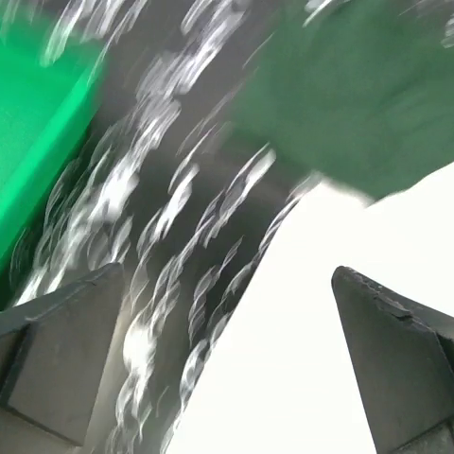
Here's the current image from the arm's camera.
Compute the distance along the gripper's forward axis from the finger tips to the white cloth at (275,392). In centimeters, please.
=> 0.8 centimeters
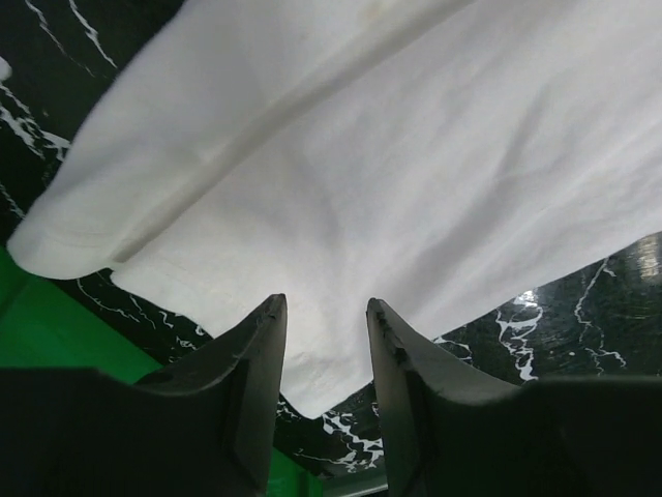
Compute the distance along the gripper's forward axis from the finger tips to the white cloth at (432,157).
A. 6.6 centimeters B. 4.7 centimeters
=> B.
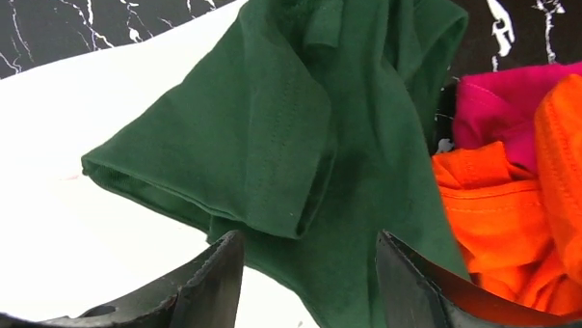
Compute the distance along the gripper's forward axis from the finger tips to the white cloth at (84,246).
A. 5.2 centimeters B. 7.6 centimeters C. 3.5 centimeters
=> A.
